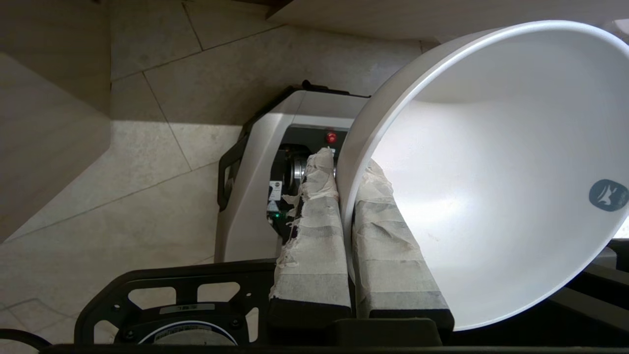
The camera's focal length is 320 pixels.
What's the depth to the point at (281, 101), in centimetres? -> About 83.5 cm
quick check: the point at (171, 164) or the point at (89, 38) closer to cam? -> The point at (89, 38)
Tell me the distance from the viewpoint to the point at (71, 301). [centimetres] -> About 109.4 cm
